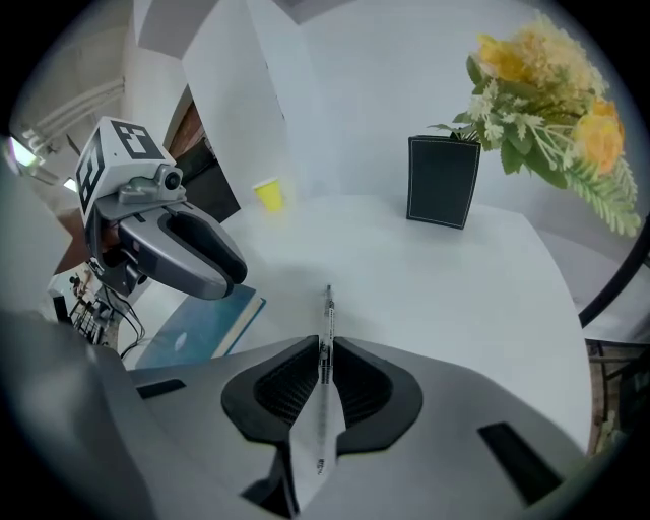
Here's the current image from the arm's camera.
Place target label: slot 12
Query: How far does the camera sit from the black pen holder near [443, 181]? Tell me briefly.
Result: Around 15.0cm.
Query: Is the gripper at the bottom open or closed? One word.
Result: Closed
Query: Give me the direct distance from the black pen holder near [443, 181] to the point at [410, 268]. Tell me briefly.
Result: roughly 12.1cm
Query: How much further from the camera does the point at [405, 257] appear to be than the point at [222, 262]? Tell me briefly.
Result: Just about 3.7cm.
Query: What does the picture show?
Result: A wrist-camera view of a gripper with a pen at its jaws over a white table, with a second gripper, a blue book, a yellow cup, a black container and flowers nearby.
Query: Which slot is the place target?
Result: Slot 12
